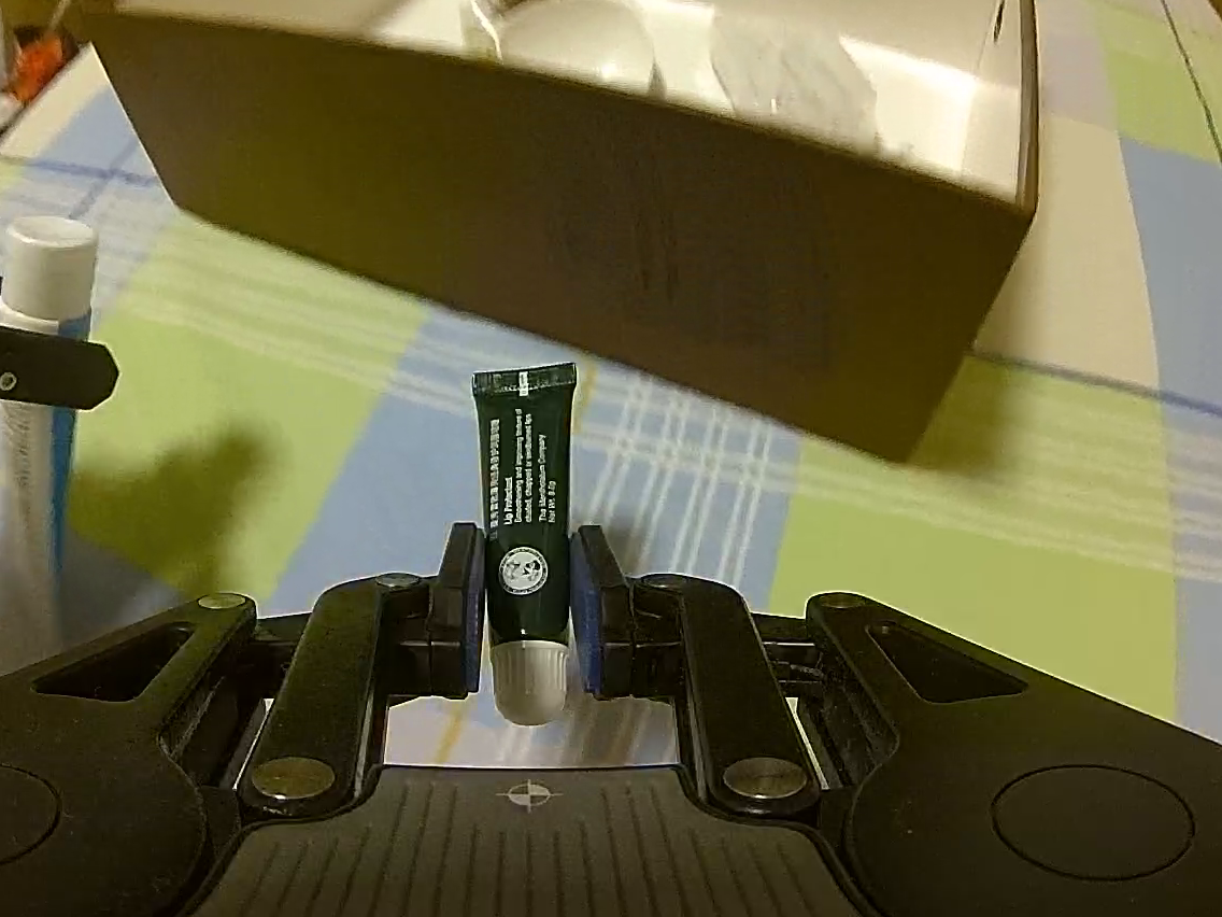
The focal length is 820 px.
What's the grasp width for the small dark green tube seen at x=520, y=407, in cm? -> ~1.2 centimeters
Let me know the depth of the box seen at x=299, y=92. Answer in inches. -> ~9.4 inches
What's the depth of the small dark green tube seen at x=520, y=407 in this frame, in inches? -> ~4.8 inches
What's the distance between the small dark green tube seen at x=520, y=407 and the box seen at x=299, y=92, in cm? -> ~16.5 centimeters
